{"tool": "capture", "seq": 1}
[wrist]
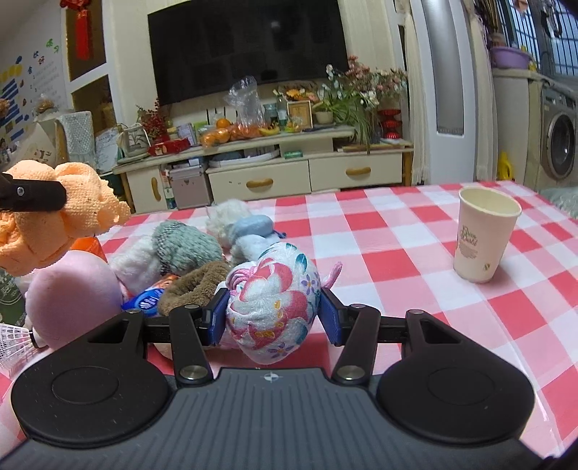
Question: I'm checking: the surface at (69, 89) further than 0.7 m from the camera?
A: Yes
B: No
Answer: A

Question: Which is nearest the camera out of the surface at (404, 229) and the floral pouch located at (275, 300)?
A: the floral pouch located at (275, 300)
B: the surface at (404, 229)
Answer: A

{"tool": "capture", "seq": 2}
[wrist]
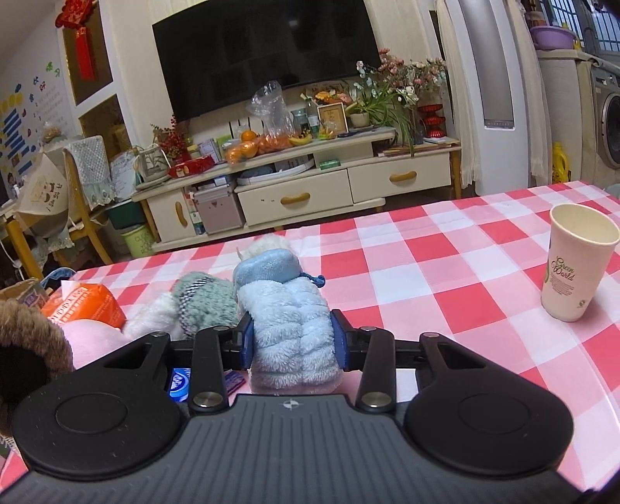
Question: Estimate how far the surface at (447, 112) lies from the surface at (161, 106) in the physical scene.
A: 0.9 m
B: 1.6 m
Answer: B

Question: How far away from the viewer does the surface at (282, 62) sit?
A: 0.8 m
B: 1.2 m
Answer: B

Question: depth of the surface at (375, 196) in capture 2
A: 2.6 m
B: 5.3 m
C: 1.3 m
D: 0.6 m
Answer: C

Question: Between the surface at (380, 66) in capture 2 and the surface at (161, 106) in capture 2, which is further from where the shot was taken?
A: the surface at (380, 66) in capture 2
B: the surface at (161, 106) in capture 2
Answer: B

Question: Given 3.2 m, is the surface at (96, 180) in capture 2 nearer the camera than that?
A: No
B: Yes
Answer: B

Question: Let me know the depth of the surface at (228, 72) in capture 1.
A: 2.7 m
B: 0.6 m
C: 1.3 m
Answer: C

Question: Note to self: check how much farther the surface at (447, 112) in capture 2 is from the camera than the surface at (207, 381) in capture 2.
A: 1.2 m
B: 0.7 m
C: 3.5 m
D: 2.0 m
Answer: A

